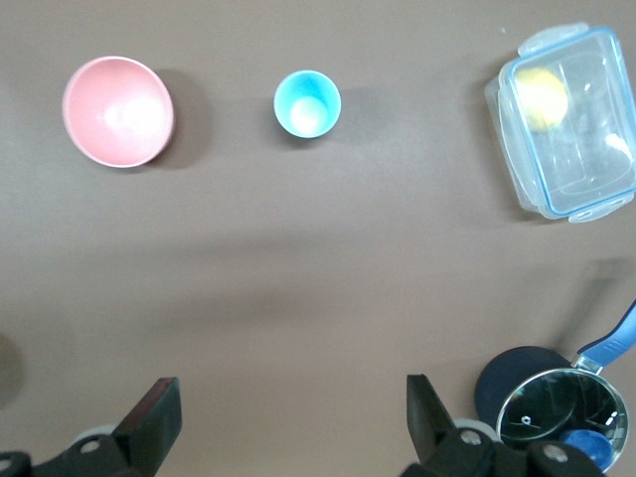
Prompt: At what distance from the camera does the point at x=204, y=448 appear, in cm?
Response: It's roughly 59.5 centimetres from the lens.

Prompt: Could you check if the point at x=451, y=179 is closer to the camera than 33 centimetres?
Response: no

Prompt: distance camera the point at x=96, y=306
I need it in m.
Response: I'd say 0.565 metres.

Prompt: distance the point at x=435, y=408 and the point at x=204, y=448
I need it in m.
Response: Just about 0.589 metres.

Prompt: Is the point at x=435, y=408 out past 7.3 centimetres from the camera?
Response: yes

